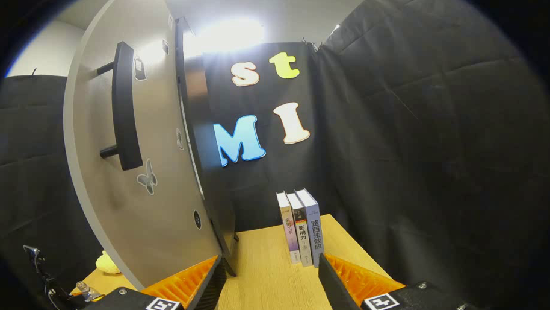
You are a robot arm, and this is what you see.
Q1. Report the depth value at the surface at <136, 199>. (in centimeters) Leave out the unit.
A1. 15.2

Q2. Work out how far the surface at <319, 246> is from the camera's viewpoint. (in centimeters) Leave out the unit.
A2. 44.2

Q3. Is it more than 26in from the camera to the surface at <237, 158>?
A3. Yes

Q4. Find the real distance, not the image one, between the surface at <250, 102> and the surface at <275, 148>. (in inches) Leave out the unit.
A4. 12.9

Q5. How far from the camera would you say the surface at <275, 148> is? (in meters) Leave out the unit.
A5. 1.018

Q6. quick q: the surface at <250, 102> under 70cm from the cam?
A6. No

